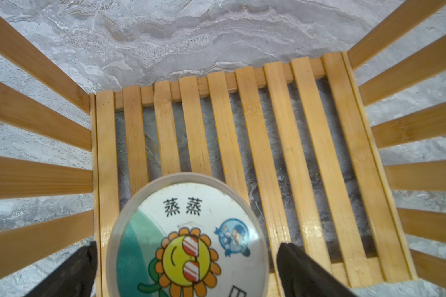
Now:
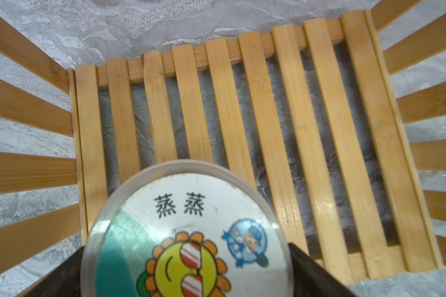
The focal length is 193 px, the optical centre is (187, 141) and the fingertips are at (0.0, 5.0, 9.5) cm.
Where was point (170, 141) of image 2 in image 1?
[175, 157]
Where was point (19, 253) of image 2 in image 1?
[38, 251]
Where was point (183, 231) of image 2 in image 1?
[185, 227]
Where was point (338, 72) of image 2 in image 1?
[320, 102]
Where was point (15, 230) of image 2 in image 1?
[39, 229]
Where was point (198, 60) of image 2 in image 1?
[200, 89]
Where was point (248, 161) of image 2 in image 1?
[242, 177]
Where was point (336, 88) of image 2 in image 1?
[319, 116]
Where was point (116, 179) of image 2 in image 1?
[126, 190]
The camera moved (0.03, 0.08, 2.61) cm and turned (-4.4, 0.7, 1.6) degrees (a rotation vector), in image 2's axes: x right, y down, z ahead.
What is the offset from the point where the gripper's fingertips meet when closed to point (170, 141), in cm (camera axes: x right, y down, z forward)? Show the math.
Match in image 1: (175, 157)
Lens distortion: small
With the camera's turn undone = (175, 157) rotated by (4.4, -0.7, -1.6) degrees = (173, 143)
Shift in x = 173 - 170 = 3 px, too small to triangulate
Depth: about 16.6 cm
Right of the camera = (x - centre x) * depth / focal length = (170 - 187) * 16.6 / 193 = -1.5 cm
Down from the camera = (y - centre y) * depth / focal length = (141 - 141) * 16.6 / 193 = 0.0 cm
From the fingertips = (right, down, depth) - fingertips = (-1.5, 0.0, 16.6) - (0.0, 5.0, 9.5) = (-1.5, -5.0, 7.1) cm
Between the fingers? no
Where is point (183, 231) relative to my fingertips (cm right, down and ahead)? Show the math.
Match in image 1: (185, 227)
Lens distortion: small, but non-square pixels can throw off triangulation
Depth: about 7.2 cm
Right of the camera: about -0.1 cm
Down from the camera: about 3.1 cm
From the fingertips = (right, down, depth) - fingertips = (-0.1, 3.1, 7.2) - (0.0, 5.0, 9.5) = (-0.1, -1.9, -2.3) cm
Between the fingers? no
